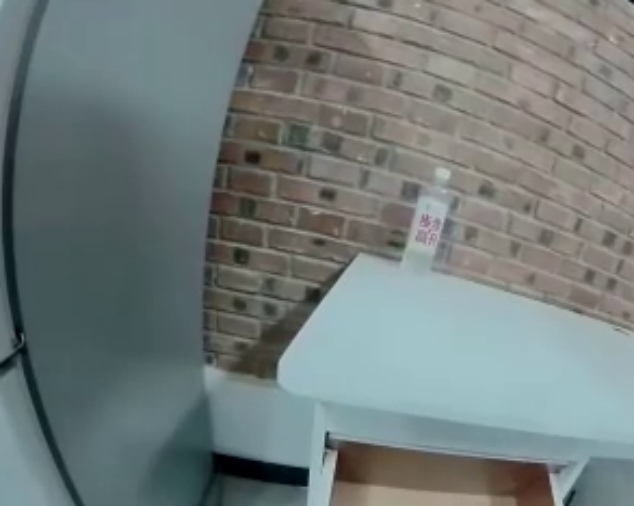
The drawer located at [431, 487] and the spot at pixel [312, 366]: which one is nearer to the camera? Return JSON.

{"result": "spot at pixel [312, 366]"}

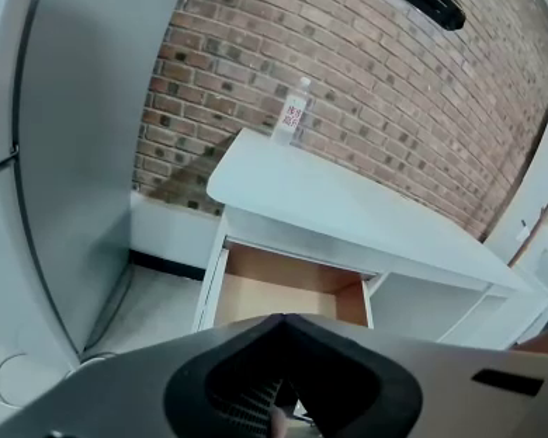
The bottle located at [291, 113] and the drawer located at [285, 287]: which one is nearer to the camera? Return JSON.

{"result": "drawer"}

